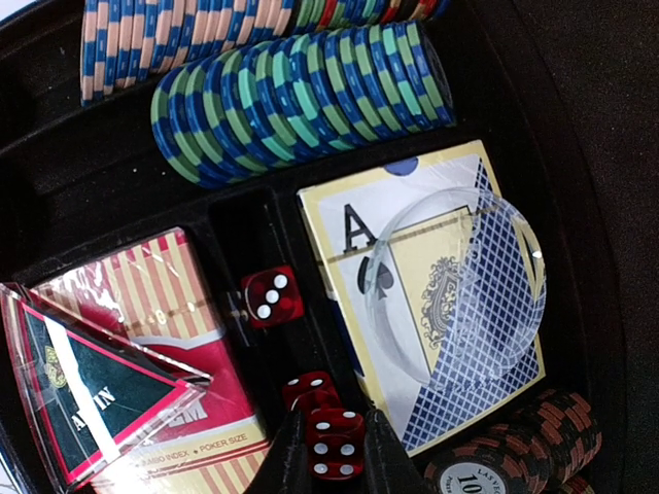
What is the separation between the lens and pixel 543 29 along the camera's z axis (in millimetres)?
94

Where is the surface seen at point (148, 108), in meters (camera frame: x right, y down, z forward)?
(-0.058, -0.043, 0.095)

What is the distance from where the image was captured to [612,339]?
3.90 inches

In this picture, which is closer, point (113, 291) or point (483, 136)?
point (113, 291)

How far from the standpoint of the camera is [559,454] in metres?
0.09

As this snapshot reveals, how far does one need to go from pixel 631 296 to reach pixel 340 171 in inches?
4.58

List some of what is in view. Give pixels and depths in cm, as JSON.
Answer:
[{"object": "disc", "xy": [458, 293], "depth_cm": 9.8}, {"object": "triangle", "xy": [94, 402], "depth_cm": 7.6}]

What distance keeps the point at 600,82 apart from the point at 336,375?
5.18 inches

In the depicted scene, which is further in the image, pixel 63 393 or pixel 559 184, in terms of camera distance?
pixel 559 184

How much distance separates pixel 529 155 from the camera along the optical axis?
3.89 inches

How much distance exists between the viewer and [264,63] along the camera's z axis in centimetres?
8.4

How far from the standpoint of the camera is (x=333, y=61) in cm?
8.8

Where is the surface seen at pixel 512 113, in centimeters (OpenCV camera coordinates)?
(6.0, -4.3, 10.0)

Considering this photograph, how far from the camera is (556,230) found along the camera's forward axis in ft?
0.32

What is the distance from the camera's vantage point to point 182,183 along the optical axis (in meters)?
0.11

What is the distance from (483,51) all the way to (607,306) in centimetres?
10.1

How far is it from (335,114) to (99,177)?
0.271 ft
